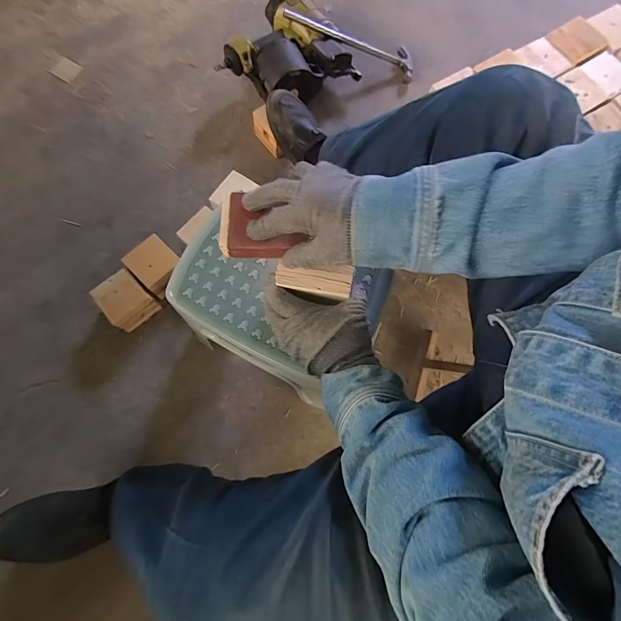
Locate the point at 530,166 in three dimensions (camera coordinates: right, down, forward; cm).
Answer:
(19.3, -12.6, 31.3)

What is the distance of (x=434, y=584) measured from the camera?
0.237 m

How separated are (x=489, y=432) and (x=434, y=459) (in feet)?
0.183

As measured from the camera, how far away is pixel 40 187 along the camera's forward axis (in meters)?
0.898

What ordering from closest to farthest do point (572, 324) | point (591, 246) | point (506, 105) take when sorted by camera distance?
1. point (572, 324)
2. point (591, 246)
3. point (506, 105)

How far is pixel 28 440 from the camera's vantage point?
0.774 metres

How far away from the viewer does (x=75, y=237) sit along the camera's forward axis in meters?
0.859

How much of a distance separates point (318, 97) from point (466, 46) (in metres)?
0.499

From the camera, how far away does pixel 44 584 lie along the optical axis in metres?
0.728

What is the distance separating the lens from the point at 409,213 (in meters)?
0.329

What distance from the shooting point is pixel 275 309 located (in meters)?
0.431

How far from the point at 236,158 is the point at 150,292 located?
42.5 cm

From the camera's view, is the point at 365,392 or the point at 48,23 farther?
the point at 48,23

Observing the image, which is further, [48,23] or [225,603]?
[48,23]

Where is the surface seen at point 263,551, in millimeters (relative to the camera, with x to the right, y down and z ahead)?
(-40, 203, 300)

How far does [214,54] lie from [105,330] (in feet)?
2.710

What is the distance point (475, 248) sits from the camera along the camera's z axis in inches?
13.33

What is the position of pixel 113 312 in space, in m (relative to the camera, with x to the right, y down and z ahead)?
(-0.418, 0.005, 0.756)

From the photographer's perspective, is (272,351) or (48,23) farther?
(48,23)

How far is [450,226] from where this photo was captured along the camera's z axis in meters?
0.325

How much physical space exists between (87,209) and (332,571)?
949 mm

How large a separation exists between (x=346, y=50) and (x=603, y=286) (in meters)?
0.935

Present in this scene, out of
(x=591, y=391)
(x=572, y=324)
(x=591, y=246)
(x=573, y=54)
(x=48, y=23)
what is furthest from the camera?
(x=48, y=23)
